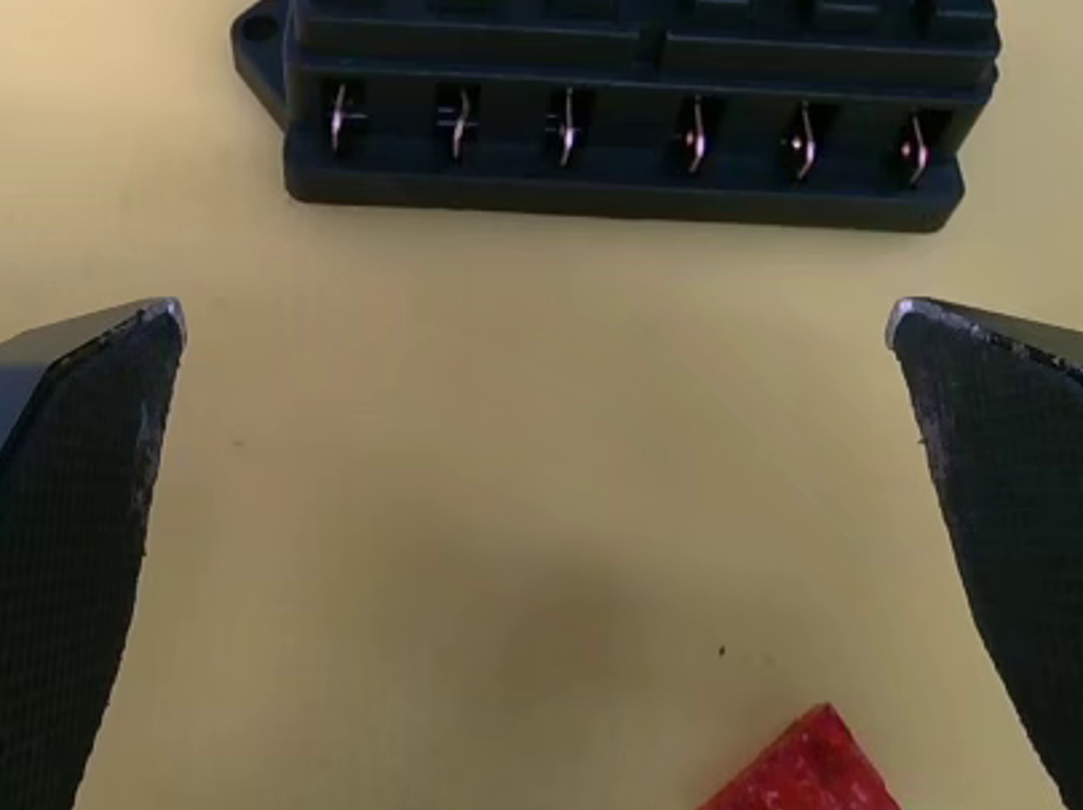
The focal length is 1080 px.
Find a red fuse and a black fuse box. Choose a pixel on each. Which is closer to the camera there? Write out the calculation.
Red fuse: at (808, 808), depth ~ 11.3 cm
Black fuse box: at (442, 60), depth ~ 14.8 cm
Depths: 11.3 < 14.8
Answer: red fuse
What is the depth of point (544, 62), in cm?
14.8
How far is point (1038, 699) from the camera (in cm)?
8.0
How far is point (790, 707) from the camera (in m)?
0.119
